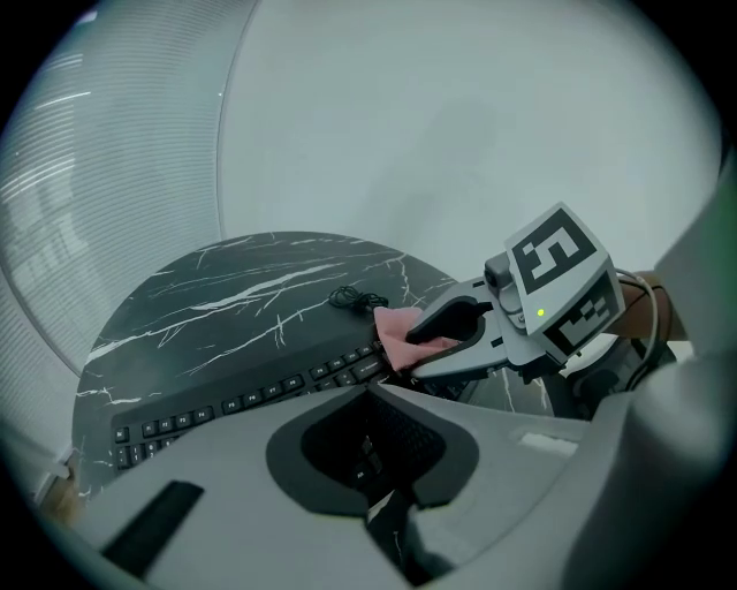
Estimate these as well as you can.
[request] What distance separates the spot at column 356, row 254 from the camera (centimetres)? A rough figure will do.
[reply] Depth: 46 cm.
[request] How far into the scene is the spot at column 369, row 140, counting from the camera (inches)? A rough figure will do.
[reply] I'd estimate 21 in.
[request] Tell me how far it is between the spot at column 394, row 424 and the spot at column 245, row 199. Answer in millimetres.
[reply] It's about 1055 mm.
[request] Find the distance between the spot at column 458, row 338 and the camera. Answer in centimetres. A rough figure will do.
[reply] Approximately 21 cm.
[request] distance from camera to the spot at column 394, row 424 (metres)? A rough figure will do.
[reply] Looks like 0.07 m.
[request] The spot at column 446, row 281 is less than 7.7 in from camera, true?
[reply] no
